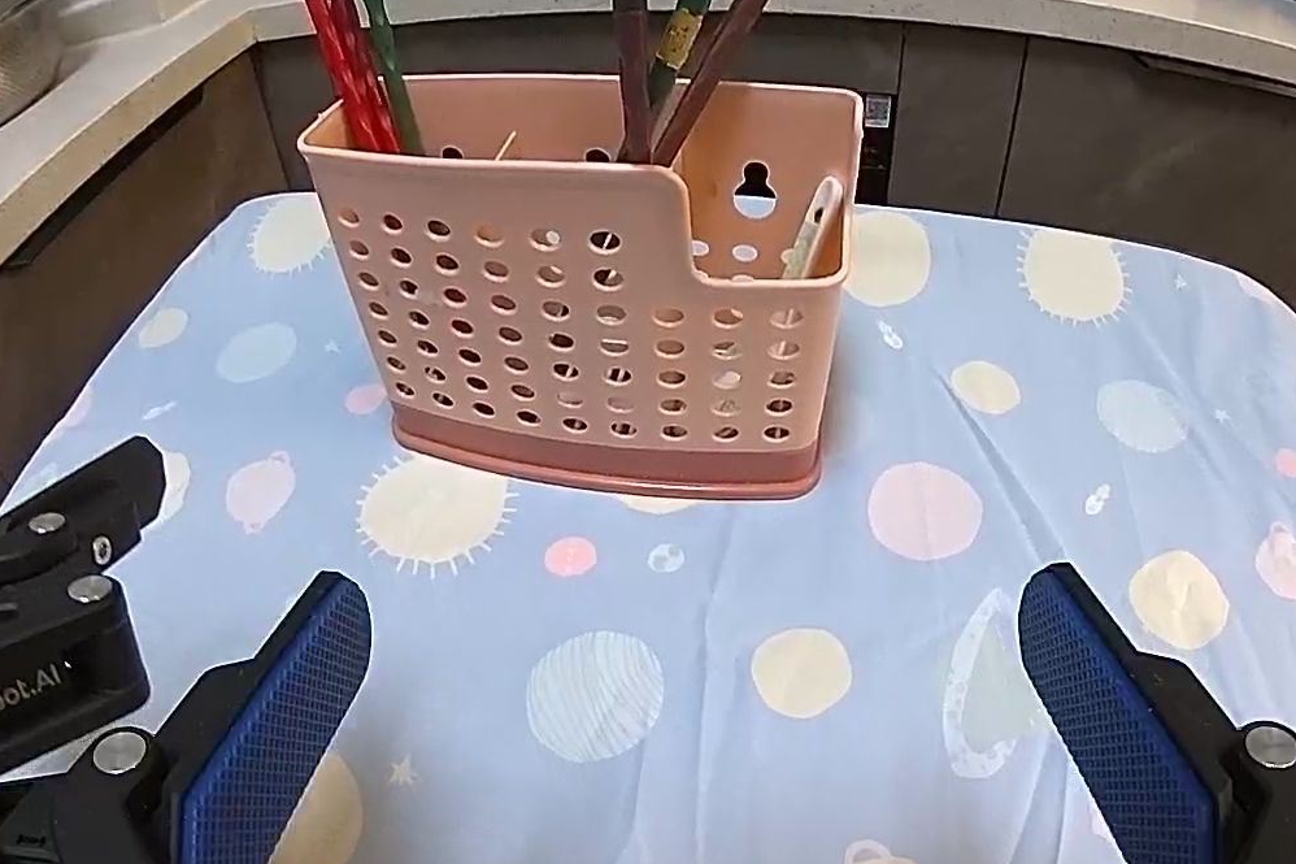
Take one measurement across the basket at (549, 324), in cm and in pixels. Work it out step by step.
Real span ≈ 15.9 cm
Opposite edges: (565, 484), (583, 77)
Apparent span = √((583 − 565)² + (484 − 77)²) = 407 px
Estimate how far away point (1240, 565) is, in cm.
27.6
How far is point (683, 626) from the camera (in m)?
0.274
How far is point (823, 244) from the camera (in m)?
0.282
